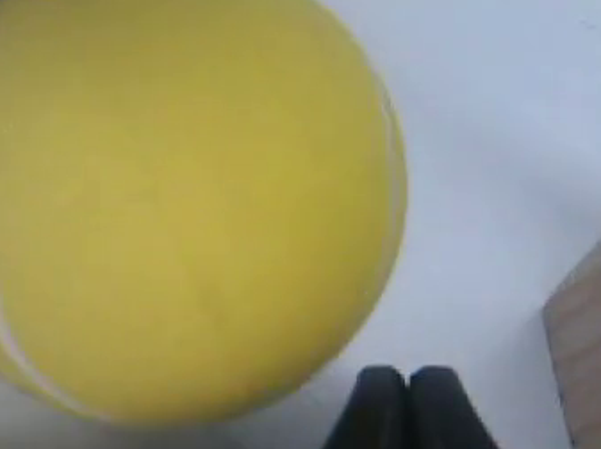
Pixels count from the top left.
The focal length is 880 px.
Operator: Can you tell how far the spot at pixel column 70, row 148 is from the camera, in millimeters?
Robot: Approximately 90 millimeters.
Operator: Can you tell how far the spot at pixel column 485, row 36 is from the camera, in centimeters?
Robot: Approximately 23.4 centimeters.
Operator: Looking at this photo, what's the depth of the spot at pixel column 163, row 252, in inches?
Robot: Approximately 3.6 inches.
